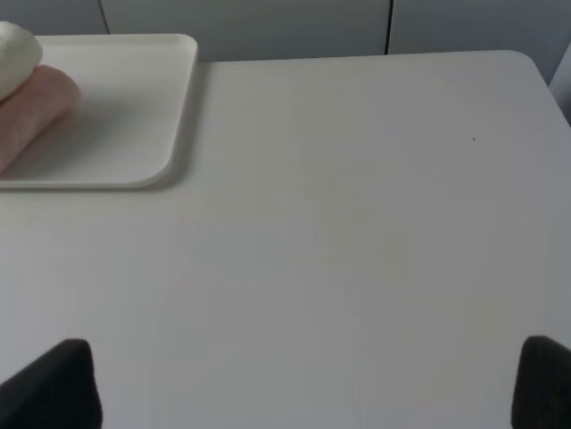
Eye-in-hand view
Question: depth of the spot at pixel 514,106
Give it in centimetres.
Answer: 57.5

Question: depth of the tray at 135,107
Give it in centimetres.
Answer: 60.4

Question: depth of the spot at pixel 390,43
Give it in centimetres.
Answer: 73.6

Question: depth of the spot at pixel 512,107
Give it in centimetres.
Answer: 57.4

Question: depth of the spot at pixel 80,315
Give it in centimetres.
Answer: 41.2

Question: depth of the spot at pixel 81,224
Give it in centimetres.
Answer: 47.6

